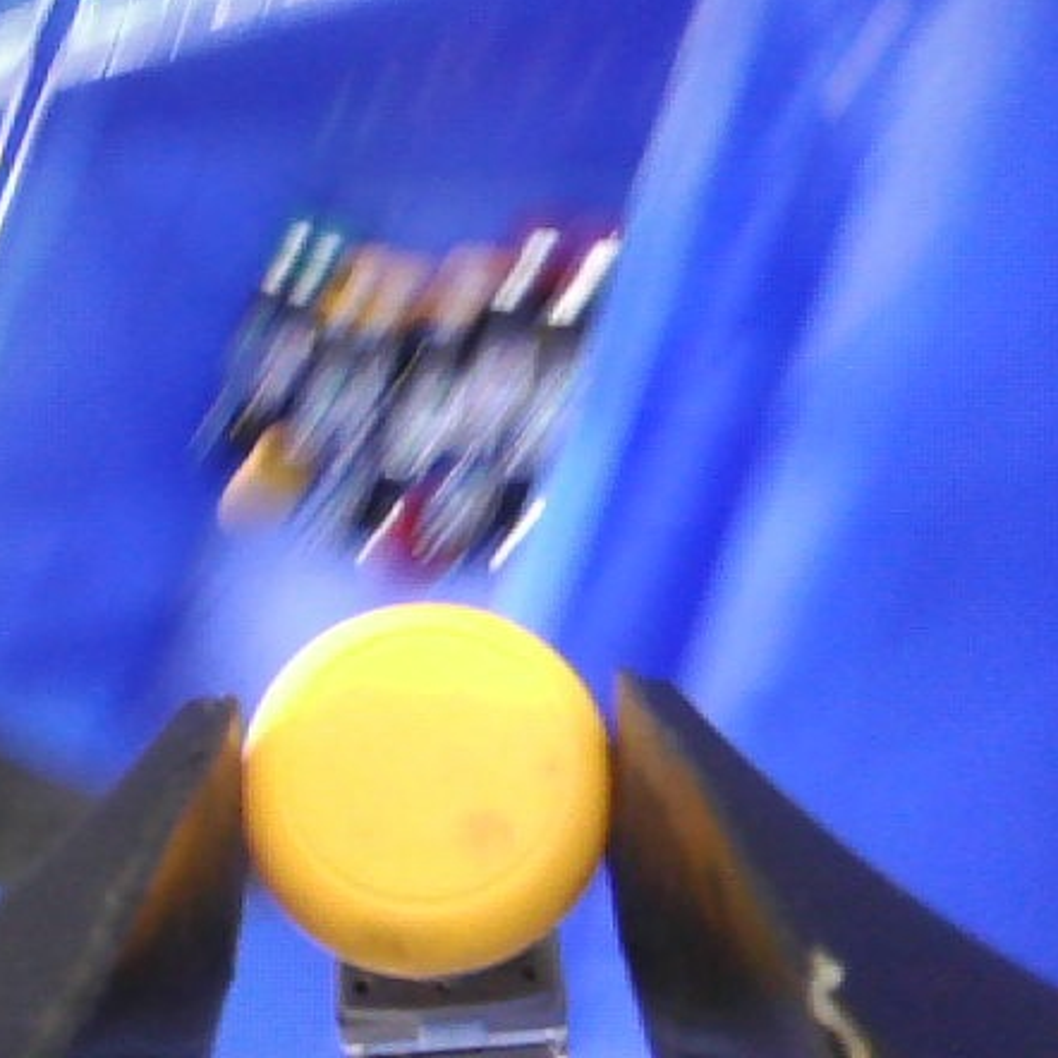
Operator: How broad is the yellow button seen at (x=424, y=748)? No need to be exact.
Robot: 33 mm
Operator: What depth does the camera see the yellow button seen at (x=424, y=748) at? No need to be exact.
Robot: 106 mm
